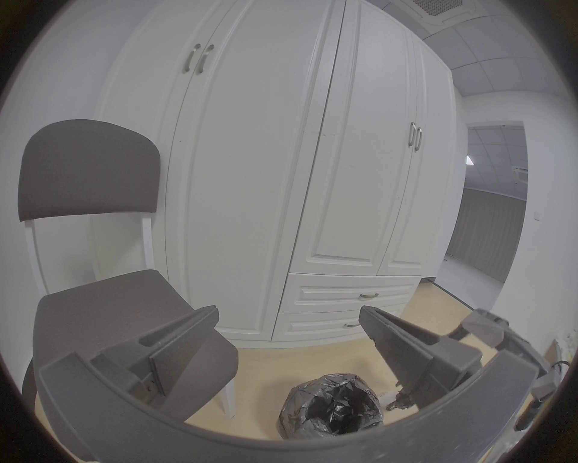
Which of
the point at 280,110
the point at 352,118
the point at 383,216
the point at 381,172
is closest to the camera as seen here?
the point at 280,110

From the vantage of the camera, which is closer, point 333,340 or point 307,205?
point 307,205

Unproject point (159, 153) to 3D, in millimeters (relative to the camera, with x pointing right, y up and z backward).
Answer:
(-342, 206, -310)

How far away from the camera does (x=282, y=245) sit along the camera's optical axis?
478 millimetres

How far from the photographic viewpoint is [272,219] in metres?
0.448

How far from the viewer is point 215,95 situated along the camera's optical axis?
31.1cm

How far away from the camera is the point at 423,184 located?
532 mm

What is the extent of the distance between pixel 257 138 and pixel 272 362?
852 mm

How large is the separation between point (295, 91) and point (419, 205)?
654 mm

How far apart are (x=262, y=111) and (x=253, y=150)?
0.374ft

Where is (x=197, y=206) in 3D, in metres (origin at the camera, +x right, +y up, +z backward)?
(-0.252, 0.072, -0.392)

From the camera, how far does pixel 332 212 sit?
18.93 inches

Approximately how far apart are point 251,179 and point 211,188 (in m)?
0.112

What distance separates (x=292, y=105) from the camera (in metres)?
0.360

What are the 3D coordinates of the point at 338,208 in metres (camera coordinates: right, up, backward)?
(0.156, 0.074, -0.481)

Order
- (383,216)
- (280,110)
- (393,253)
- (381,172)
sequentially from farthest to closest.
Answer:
(393,253)
(383,216)
(381,172)
(280,110)

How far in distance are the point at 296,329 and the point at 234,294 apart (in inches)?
12.73

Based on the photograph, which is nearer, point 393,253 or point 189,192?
point 189,192

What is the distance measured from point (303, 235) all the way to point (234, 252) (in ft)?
0.709

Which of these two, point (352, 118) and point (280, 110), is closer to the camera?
point (280, 110)

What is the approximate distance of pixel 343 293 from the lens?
1.945ft

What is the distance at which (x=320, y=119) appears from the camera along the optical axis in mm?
387

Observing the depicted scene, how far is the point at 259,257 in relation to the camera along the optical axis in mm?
474
